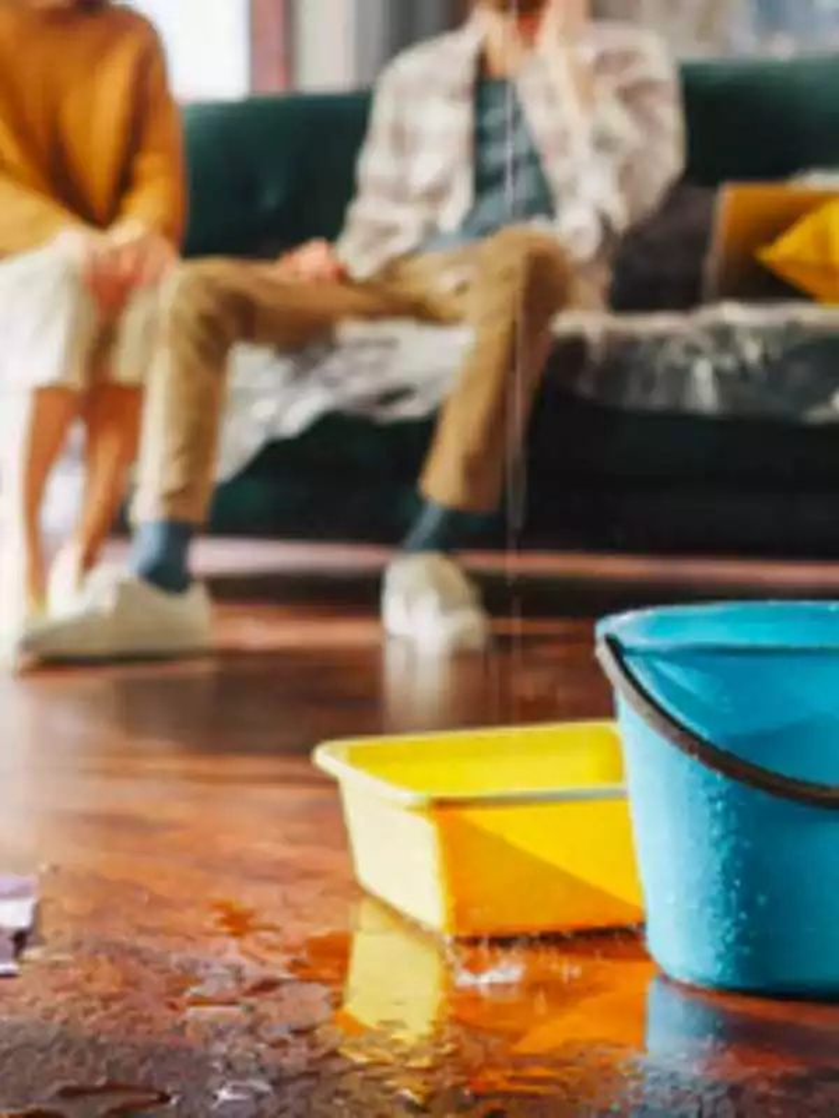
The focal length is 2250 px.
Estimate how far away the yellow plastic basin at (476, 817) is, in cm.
143.1
